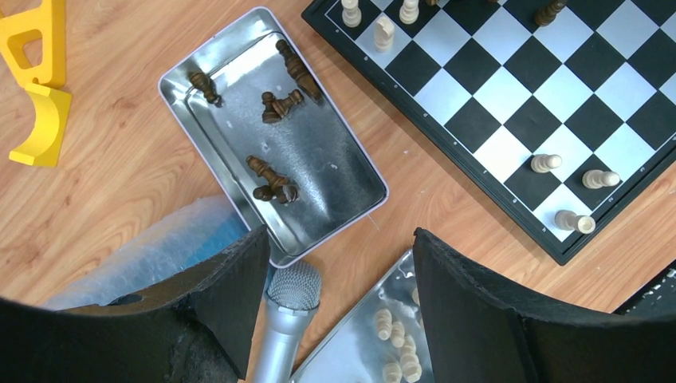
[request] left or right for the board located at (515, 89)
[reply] Should be right.
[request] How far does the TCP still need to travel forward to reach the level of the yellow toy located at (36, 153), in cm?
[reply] 15.4 cm forward.
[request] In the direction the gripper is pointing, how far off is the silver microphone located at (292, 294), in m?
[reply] 0.035 m in the pointing direction.
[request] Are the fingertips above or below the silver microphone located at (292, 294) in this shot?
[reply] The fingertips appear above the silver microphone located at (292, 294) in the shot.
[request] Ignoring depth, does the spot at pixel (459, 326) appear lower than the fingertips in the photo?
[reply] Yes.
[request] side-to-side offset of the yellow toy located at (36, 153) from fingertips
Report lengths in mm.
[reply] Looks like 293 mm left.
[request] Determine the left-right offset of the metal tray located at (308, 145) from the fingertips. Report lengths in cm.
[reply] Approximately 3.2 cm left.
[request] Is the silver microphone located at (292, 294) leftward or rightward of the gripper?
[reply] My answer: left.
